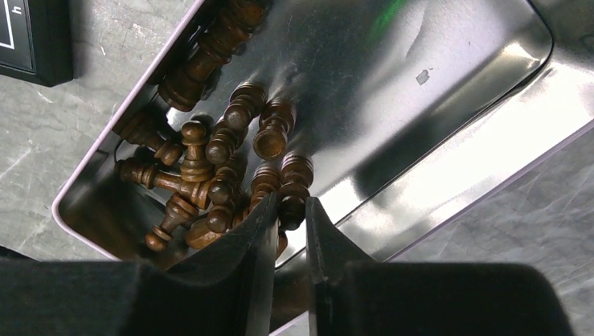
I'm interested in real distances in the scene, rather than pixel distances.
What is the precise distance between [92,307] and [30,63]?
160 millimetres

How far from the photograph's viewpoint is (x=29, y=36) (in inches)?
5.58

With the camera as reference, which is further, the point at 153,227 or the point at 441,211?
the point at 153,227

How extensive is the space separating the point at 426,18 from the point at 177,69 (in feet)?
0.344

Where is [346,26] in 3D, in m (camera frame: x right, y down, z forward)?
(0.021, -0.059, 0.144)

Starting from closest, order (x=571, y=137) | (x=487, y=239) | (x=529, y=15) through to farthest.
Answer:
(x=571, y=137) → (x=529, y=15) → (x=487, y=239)

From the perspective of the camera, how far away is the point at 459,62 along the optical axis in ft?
0.482

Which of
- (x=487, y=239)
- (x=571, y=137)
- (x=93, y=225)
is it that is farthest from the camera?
(x=487, y=239)

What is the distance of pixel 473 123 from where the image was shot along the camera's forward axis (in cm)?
15.8

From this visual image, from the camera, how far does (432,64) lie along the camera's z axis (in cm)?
14.9

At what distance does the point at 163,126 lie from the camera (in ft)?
0.558

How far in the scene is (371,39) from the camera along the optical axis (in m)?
0.146

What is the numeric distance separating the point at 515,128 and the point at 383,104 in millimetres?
55

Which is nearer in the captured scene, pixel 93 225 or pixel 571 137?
pixel 571 137

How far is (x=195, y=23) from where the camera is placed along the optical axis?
0.435 ft

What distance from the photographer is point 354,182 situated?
0.181 metres

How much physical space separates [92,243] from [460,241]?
0.187 meters

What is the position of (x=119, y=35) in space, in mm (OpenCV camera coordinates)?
(-79, -59, 154)

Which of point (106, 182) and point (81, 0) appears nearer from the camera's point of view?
point (81, 0)

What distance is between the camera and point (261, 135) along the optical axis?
13.8 centimetres

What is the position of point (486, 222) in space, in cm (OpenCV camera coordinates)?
(10.4, 3.0, 18.9)

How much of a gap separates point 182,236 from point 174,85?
0.075m

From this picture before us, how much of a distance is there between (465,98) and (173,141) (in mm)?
138
